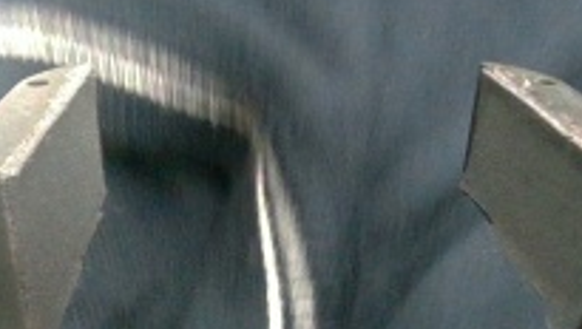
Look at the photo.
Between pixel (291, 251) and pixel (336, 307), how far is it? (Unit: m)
0.017 m
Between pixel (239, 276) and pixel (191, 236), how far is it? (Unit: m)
0.017 m
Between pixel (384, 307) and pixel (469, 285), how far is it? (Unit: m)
0.023 m
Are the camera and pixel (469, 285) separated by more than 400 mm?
No
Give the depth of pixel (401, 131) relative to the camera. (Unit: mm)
179 mm
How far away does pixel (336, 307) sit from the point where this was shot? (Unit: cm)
14.8 cm
